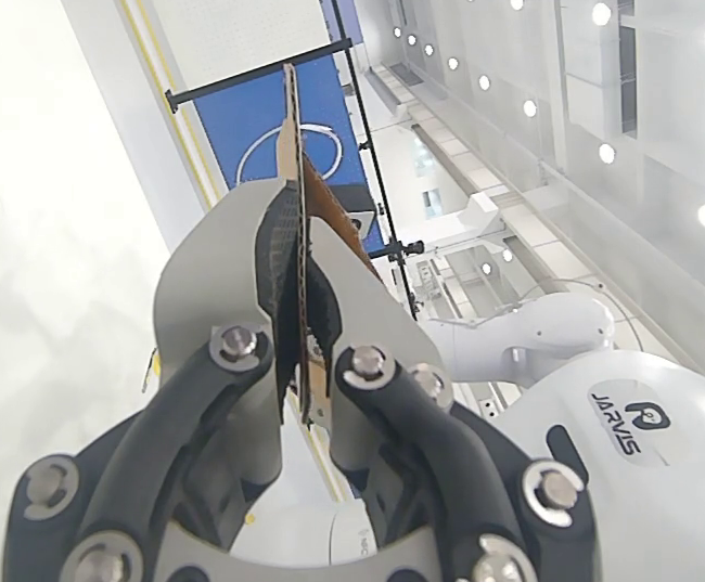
Question: Between the spot at column 7, row 215 and the spot at column 640, row 196, what's closest to the camera? Format: JSON
Answer: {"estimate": "spot at column 7, row 215"}

Question: Determine the distance from the spot at column 7, row 215 to the spot at column 205, row 163. I need it in m. Format: JSON
Answer: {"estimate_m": 2.97}

Question: What depth would a depth sensor at the camera report for the spot at column 43, row 207? I need it in m. Format: JSON
Answer: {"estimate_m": 0.51}

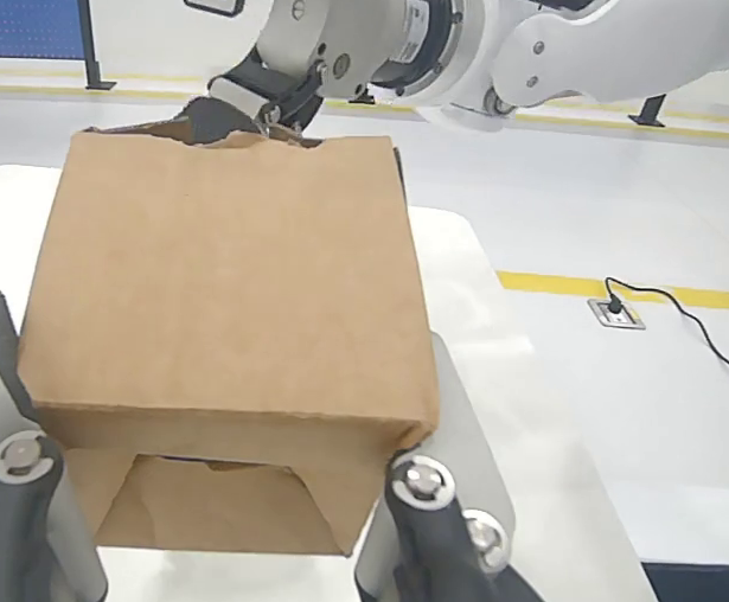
Question: Between the spot at column 726, row 287 and the spot at column 611, row 423, what's closest to the camera? Format: JSON
Answer: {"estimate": "spot at column 611, row 423"}

Question: Determine the distance from the spot at column 407, row 294 to the spot at column 726, row 287. I need it in m. Format: JSON
Answer: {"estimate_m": 2.15}

Question: What depth would a depth sensor at the camera report for the spot at column 498, row 166? I need it in m. Format: JSON
Answer: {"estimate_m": 2.58}

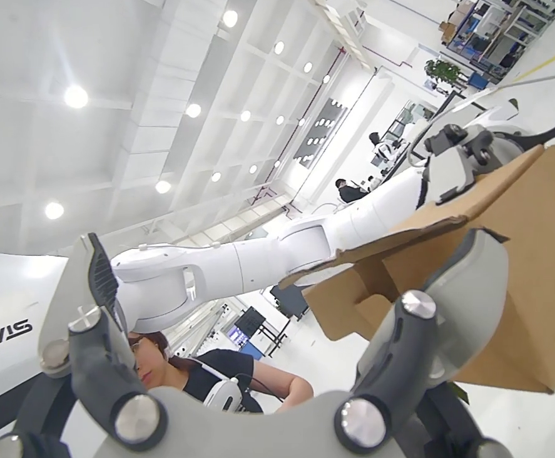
Question: Between the spot at column 300, row 450 and the spot at column 318, row 164, what's closest to the camera? Format: JSON
Answer: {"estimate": "spot at column 300, row 450"}

Question: Determine the distance from the spot at column 318, row 164 to the spot at column 300, row 450. I need it in m. Format: JSON
Answer: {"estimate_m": 5.96}

Question: What depth would a depth sensor at the camera report for the spot at column 192, row 30? I need it in m. Format: JSON
Answer: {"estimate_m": 3.52}

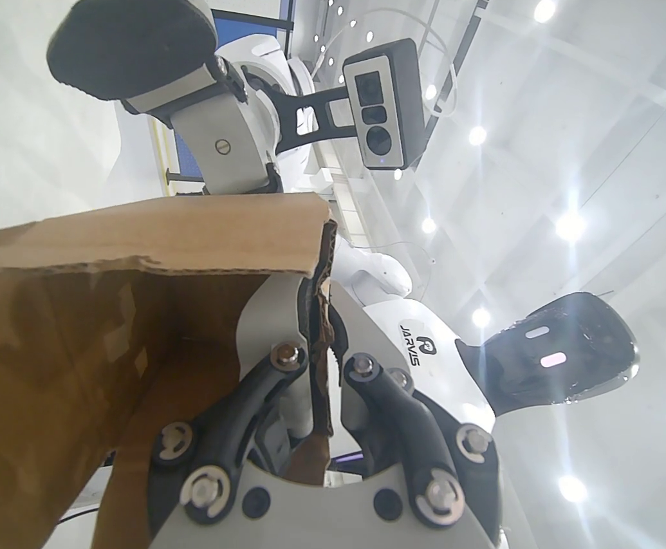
Question: Between the spot at column 228, row 2 and the spot at column 479, row 455, what's closest to the camera? Format: JSON
Answer: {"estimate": "spot at column 479, row 455"}

Question: Determine the distance from the spot at column 654, row 418 to the spot at column 561, row 108. I need it in m. Format: JSON
Answer: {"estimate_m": 3.51}

Question: What depth would a depth sensor at the camera report for the spot at column 555, row 421? I need it in m. Format: JSON
Answer: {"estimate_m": 3.49}

